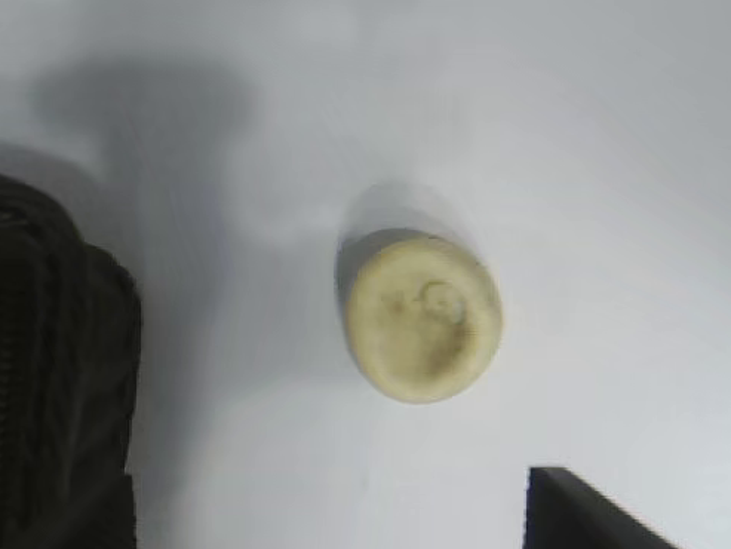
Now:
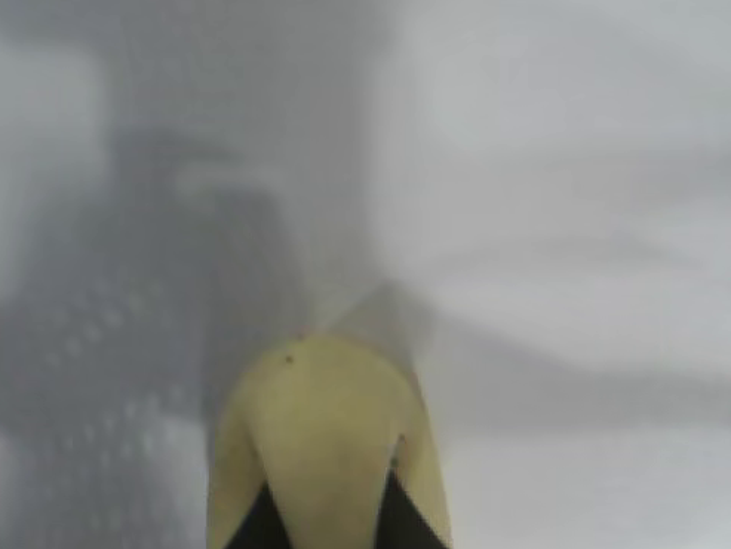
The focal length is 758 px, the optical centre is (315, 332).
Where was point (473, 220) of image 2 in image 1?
[500, 202]
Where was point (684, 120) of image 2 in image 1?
[594, 173]
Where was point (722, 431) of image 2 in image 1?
[596, 310]
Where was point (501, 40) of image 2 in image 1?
[524, 128]
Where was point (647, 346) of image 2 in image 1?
[568, 268]
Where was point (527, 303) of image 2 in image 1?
[518, 243]
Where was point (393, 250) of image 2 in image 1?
[460, 211]
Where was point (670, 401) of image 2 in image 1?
[575, 294]
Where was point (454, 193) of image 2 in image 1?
[493, 189]
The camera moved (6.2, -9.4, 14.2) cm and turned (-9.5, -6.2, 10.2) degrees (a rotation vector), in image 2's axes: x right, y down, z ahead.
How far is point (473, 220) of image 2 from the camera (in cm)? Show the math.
Match in image 1: (500, 202)
Lens distortion: small
With the camera's turn undone = (500, 202) rotated by (9.5, 6.2, -10.2) degrees = (560, 20)
Parallax in y = 20 - 220 = -200 px
Pixels from centre = 20 - 332 = -312 px
Depth = (focal length * move down - pixels from centre * move ahead) / parallax = (758 * (-9.4) - (-312) * 14.2) / (-200) = (-7125.2 - (-4430.4)) / (-200) = -2694.8 / (-200) = 13.5 cm
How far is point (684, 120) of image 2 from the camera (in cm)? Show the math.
Match in image 1: (594, 173)
Lens distortion: small
With the camera's turn undone = (594, 173) rotated by (9.5, 6.2, -10.2) degrees = (662, -36)
Parallax in y = -36 - 120 = -156 px
Pixels from centre = -36 - 332 = -368 px
Depth = (focal length * move down - pixels from centre * move ahead) / parallax = (758 * (-9.4) - (-368) * 14.2) / (-156) = (-7125.2 - (-5225.6)) / (-156) = -1899.6 / (-156) = 12.2 cm
